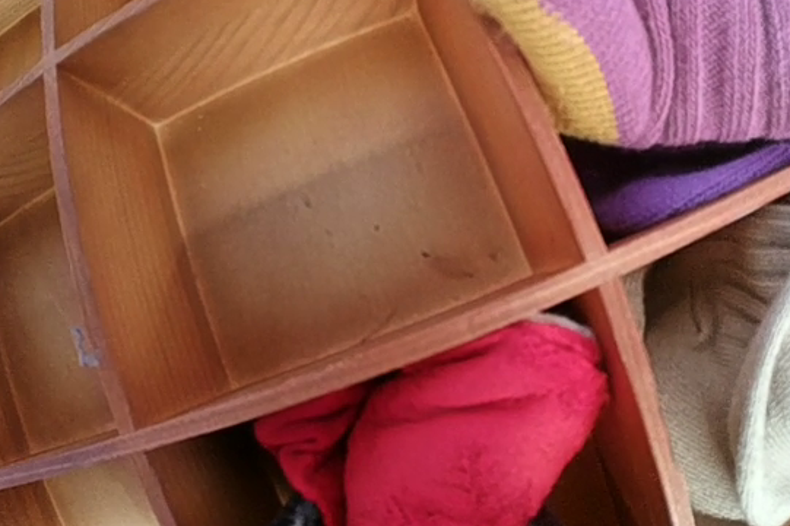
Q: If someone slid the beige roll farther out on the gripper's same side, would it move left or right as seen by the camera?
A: Right.
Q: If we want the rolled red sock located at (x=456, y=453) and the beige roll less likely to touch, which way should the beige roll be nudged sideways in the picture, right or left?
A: Right.
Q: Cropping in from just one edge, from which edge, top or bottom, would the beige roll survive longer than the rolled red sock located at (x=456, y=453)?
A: Bottom.
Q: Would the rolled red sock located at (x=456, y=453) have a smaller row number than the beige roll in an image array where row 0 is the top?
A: No.
